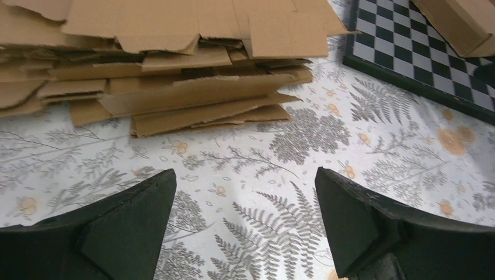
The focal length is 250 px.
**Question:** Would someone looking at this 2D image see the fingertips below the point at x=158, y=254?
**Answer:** no

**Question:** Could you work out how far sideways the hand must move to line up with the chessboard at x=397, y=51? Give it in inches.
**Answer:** 10.1 in to the right

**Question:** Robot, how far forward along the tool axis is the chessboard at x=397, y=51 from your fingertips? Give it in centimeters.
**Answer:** 31.4 cm

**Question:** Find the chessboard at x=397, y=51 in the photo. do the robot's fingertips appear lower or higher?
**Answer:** lower

